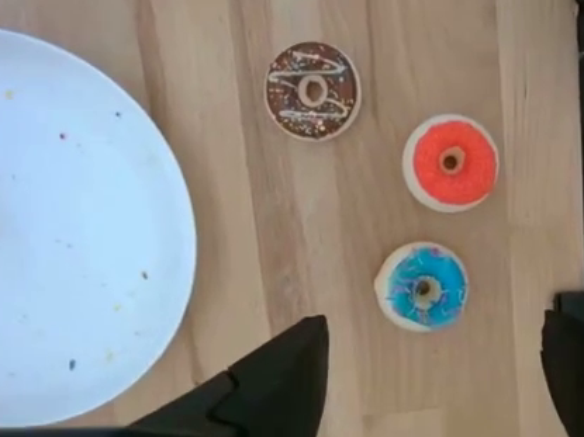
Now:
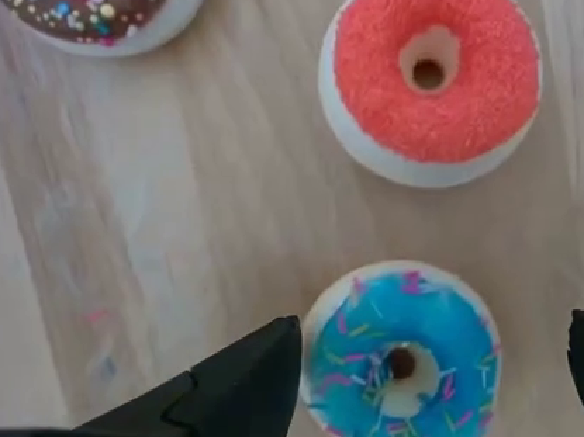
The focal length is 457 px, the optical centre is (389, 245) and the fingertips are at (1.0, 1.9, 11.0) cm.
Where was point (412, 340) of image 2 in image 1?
[432, 275]
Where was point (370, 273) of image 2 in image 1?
[417, 246]
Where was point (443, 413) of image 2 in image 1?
[441, 307]
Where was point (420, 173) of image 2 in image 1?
[444, 207]
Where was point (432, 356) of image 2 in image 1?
[439, 284]
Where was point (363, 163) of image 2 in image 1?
[420, 200]
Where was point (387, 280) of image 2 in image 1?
[425, 250]
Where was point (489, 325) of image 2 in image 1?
[464, 274]
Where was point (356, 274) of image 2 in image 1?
[411, 246]
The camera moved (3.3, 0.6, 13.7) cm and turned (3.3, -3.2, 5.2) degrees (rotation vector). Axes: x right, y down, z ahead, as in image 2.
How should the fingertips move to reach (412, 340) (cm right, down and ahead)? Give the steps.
Match in image 1: (432, 275)
Lens distortion: small
Corrected for the turn = (432, 275) rotated by (-3.3, 3.2, -5.2) degrees = (462, 297)
Parallax in x = 462 - 412 = 50 px
Pixels from centre = 462 - 389 = 73 px
Depth = (focal length * move right - pixels from centre * move ahead) / parallax = (457 * 3.3 - 73 * 13.7) / 50 = (1508.1 - 1000.1) / 50 = 508 / 50 = 10.2 cm
Right of the camera = (x - centre x) * depth / focal length = (412 - 389) * 10.2 / 457 = 0.5 cm
Down from the camera = (y - centre y) * depth / focal length = (340 - 245) * 10.2 / 457 = 2.1 cm
From the fingertips = (right, down, depth) - fingertips = (0.5, 2.1, 10.2) - (1.0, 1.9, 11.0) = (-0.5, 0.2, -0.8) cm
Between the fingers? yes
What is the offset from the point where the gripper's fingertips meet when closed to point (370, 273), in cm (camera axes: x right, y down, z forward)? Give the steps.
Match in image 1: (417, 246)
Lens distortion: small
Corrected for the turn = (417, 246) rotated by (-3.3, 3.2, -5.2) degrees = (444, 269)
Parallax in x = 444 - 370 = 74 px
Pixels from centre = 444 - 389 = 55 px
Depth = (focal length * move right - pixels from centre * move ahead) / parallax = (457 * 3.3 - 55 * 13.7) / 74 = (1508.1 - 753.5) / 74 = 754.6 / 74 = 10.2 cm
Right of the camera = (x - centre x) * depth / focal length = (370 - 389) * 10.2 / 457 = -0.4 cm
Down from the camera = (y - centre y) * depth / focal length = (273 - 245) * 10.2 / 457 = 0.6 cm
From the fingertips = (right, down, depth) - fingertips = (-0.4, 0.6, 10.2) - (1.0, 1.9, 11.0) = (-1.4, -1.3, -0.8) cm
Between the fingers? maybe
